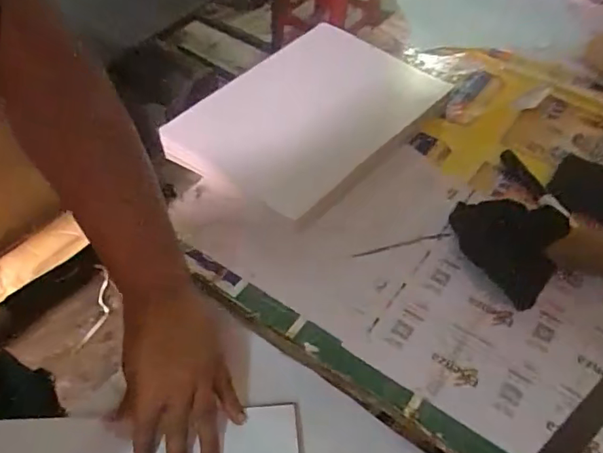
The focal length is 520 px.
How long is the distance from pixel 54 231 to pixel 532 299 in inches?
50.35

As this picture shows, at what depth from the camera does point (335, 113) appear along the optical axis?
63.4 centimetres

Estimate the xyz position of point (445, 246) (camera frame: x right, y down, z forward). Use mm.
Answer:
(147, 23, 542)

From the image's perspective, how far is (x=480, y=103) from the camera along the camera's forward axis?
691 millimetres

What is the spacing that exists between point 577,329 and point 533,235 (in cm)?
9.8

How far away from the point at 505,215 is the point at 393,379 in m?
0.213

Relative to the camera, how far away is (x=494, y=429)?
41.6cm

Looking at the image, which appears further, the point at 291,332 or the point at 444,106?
the point at 444,106

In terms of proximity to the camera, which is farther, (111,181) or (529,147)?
(529,147)

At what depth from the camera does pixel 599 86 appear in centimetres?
71.0

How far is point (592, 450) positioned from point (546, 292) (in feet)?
0.483

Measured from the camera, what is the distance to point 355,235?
0.551 m

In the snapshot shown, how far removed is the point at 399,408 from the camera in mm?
422

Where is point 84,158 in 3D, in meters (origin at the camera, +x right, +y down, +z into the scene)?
(-0.166, -0.051, 0.392)

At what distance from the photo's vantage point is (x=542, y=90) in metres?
0.716

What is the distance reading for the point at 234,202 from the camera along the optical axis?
1.877ft

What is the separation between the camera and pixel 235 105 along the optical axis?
0.653m

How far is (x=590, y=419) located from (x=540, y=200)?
22.2 cm

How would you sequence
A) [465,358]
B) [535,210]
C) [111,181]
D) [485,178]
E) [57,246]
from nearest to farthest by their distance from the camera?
[111,181] < [465,358] < [535,210] < [485,178] < [57,246]

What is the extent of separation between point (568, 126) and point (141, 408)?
0.595 meters

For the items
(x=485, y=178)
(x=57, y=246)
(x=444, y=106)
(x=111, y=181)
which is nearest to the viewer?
(x=111, y=181)

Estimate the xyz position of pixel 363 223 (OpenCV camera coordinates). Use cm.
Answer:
(6.5, -0.2, 56.1)

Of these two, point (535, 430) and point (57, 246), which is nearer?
point (535, 430)
